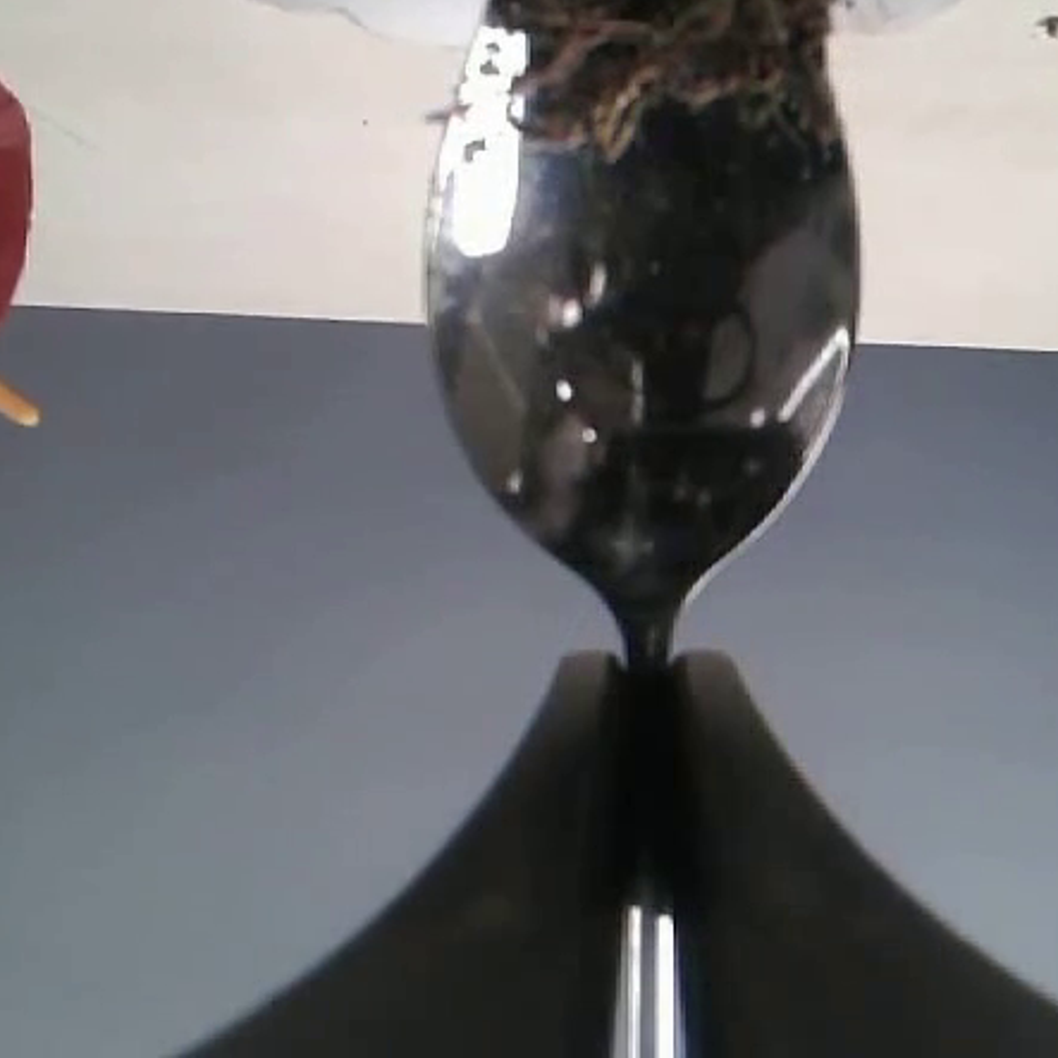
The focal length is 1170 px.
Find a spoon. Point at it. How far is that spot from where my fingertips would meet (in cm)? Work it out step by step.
Where the fingertips would meet: at (648, 744), depth ≈ 12.0 cm
Spoon: at (643, 311), depth ≈ 10.3 cm
Forward = object depth - fingertip depth = 10.3 - 12.0 = -1.7 cm
Right of the fingertips ≈ -0.1 cm
Down from the fingertips ≈ -4.2 cm
Distance = √(forward² + right² + down²) = √((-1.7)² + (-0.1)² + (-4.2)²) = 4.5 cm
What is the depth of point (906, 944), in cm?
6.9
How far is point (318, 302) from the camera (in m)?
0.429
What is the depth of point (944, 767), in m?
0.717
